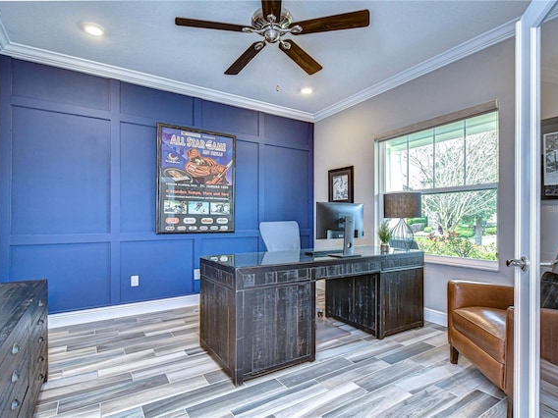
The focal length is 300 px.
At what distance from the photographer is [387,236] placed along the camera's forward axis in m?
3.09

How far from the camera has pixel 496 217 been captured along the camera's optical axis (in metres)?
2.81

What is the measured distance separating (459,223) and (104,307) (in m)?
3.89

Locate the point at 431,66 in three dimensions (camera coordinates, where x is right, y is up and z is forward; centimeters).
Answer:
(160, 151, 322)

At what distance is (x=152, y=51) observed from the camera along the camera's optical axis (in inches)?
115

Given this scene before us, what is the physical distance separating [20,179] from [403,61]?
160 inches

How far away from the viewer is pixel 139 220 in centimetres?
347

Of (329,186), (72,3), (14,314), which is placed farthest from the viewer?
(329,186)

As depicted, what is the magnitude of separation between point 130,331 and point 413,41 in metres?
3.88

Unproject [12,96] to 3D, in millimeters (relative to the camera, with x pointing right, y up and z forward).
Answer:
(-2599, 1094, 2839)

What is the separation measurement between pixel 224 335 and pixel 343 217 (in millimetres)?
1505

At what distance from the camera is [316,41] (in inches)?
110

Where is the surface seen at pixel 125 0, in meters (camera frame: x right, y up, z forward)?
(-1.16, 1.57, 2.22)

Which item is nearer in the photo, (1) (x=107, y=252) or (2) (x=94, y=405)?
(2) (x=94, y=405)

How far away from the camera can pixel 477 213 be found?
9.83 feet

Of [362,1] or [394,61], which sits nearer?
[362,1]

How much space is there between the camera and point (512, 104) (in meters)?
2.63

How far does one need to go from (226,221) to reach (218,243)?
0.32 m

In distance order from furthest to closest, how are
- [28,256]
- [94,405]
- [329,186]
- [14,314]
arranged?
[329,186] → [28,256] → [94,405] → [14,314]

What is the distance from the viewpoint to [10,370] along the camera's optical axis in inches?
42.4

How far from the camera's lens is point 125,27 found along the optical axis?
2542mm

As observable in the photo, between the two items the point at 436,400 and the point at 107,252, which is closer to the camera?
the point at 436,400

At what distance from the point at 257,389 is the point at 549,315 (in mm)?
1658
